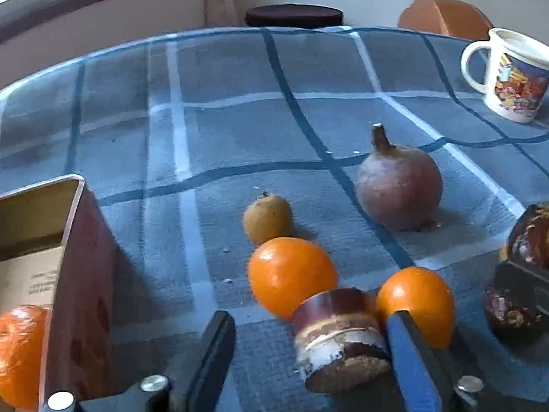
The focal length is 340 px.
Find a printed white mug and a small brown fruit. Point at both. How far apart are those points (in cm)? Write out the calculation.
Printed white mug: at (521, 68), depth ≈ 28.0 cm
Small brown fruit: at (267, 218), depth ≈ 16.6 cm
Difference in the image plane ≈ 30.7 cm
Depth difference = 28.0 - 16.6 = 11.4 cm
Distance = √(difference in the image plane² + depth difference²) = √(30.7² + 11.4²) = 32.7 cm
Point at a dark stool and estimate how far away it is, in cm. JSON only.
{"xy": [279, 14], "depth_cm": 167.0}
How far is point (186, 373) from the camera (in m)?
0.08
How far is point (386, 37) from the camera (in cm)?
34.5
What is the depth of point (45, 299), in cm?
13.8
